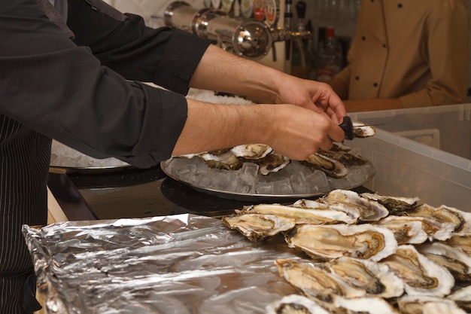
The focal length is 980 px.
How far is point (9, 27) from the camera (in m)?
1.373
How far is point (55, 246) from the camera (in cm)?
143.0
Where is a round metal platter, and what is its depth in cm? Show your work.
Location: (256, 196)
Edge pixels: (165, 173), (368, 181)
Apparent span = sqrt((368 - 165)^2 + (181 - 173)^2) = 203 px
Physical span ≈ 35.3 cm
Depth = focal length * physical span / apparent span = 980 * 35.3 / 203 = 170.4 cm
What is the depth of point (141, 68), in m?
1.899
